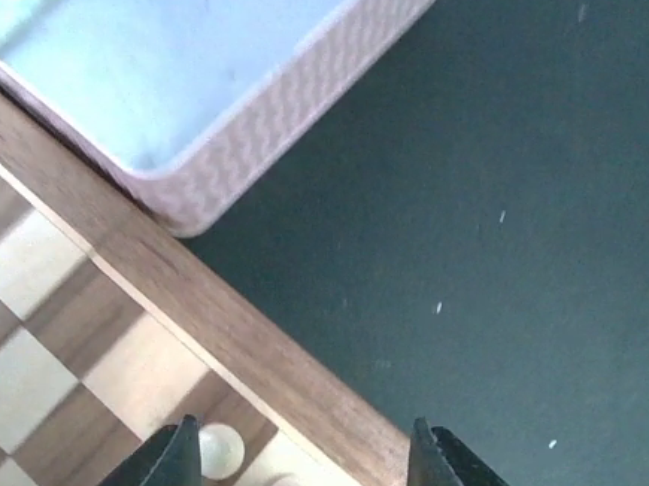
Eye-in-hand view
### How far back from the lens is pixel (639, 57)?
approximately 25.6 centimetres

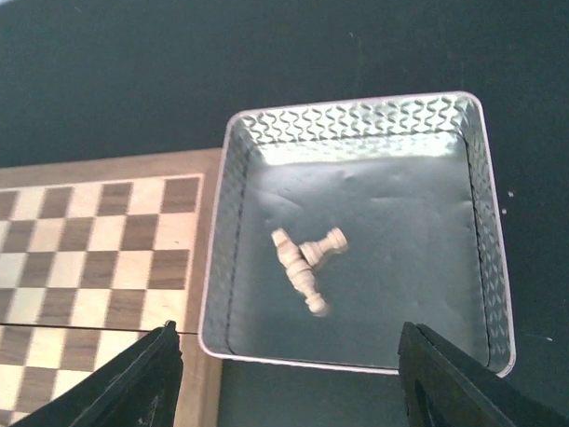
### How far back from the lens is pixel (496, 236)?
approximately 20.1 centimetres

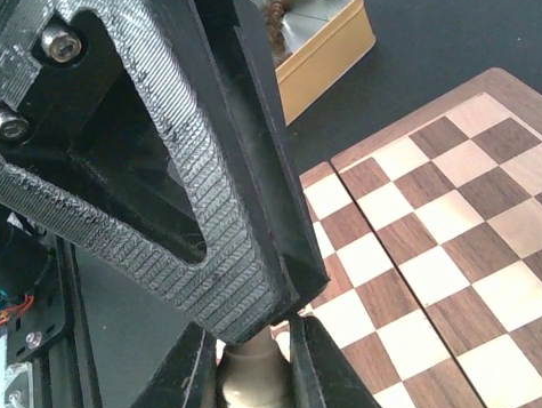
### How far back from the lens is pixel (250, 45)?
approximately 10.1 centimetres

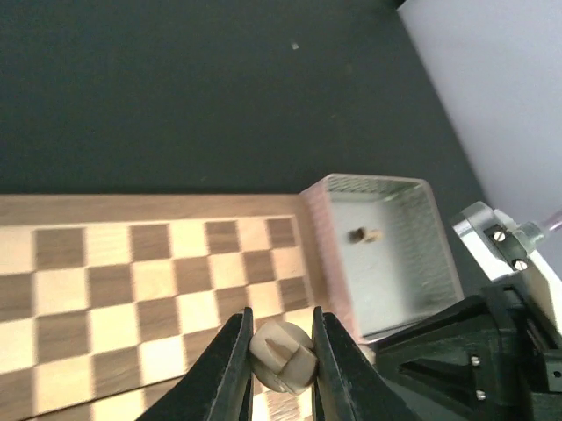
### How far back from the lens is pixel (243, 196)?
approximately 32.7 centimetres

